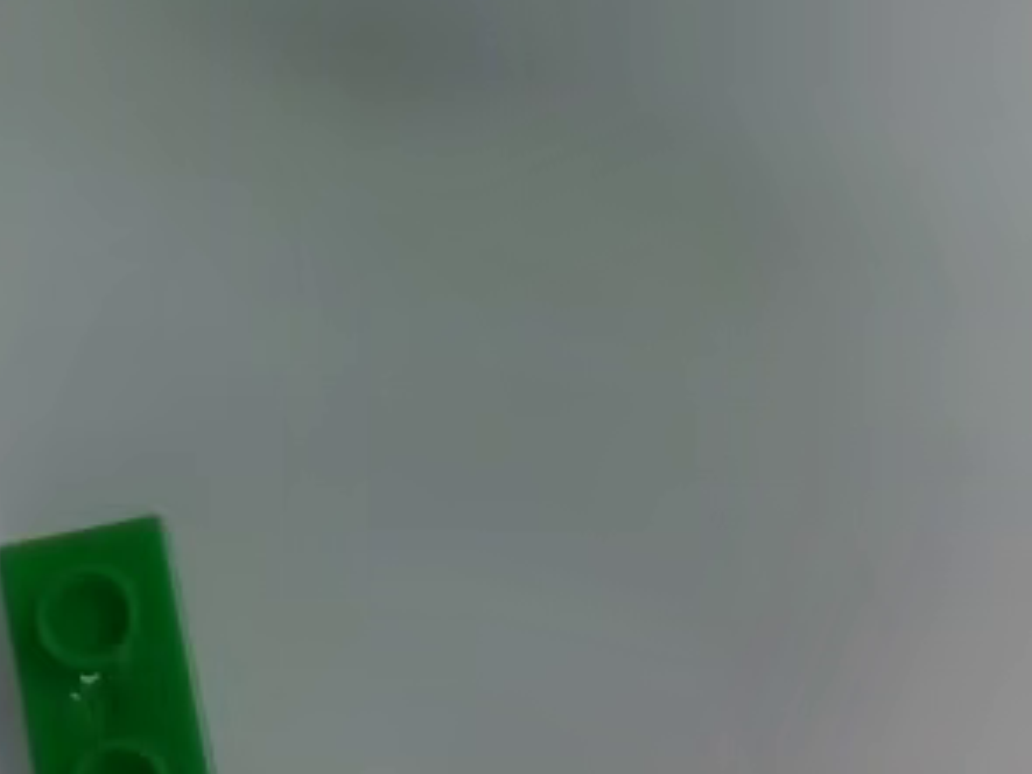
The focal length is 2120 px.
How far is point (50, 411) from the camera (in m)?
0.212
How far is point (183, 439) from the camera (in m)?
0.210
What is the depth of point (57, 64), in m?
0.219
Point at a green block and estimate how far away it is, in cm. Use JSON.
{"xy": [92, 611], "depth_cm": 20.0}
